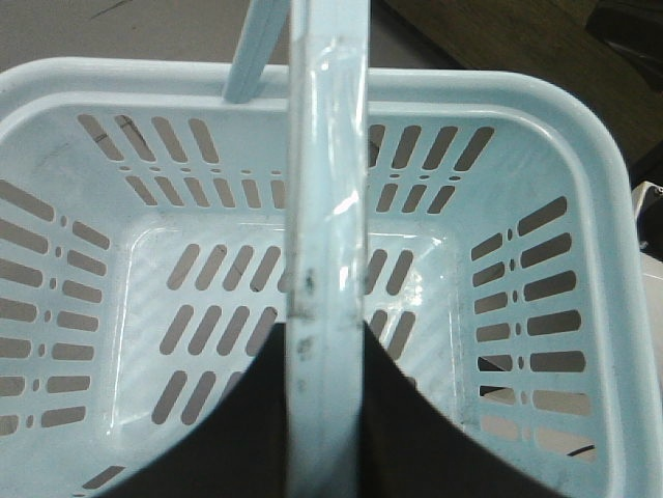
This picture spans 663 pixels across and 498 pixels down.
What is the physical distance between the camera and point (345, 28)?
95 millimetres

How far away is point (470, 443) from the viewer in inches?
2.79

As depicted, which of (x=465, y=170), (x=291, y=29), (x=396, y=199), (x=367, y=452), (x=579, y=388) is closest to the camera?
(x=367, y=452)

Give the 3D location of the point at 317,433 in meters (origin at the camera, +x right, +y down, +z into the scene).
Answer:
(0.000, 0.033, 0.082)

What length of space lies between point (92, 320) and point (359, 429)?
27.5 cm

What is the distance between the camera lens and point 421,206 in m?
0.32

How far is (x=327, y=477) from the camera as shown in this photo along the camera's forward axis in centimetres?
8.3

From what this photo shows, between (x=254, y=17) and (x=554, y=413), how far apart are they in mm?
206

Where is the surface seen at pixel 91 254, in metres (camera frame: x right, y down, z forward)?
(-0.134, 0.016, 0.307)

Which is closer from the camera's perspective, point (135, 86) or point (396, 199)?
point (135, 86)

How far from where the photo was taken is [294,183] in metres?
0.09

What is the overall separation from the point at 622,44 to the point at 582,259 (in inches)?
10.17

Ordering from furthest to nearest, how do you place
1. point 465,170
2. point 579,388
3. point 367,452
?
1. point 465,170
2. point 579,388
3. point 367,452

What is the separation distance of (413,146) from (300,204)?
0.591 ft

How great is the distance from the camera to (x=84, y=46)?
1510 millimetres

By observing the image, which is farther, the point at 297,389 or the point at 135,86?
the point at 135,86

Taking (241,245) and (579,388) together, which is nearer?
(579,388)

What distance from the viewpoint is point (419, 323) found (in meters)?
0.33

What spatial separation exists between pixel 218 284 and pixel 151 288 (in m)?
0.04

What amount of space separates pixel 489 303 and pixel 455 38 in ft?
4.00

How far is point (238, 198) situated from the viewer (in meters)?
0.32

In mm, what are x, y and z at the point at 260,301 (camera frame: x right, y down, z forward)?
(-37, 47, 330)

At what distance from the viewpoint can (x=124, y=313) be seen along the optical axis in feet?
1.07
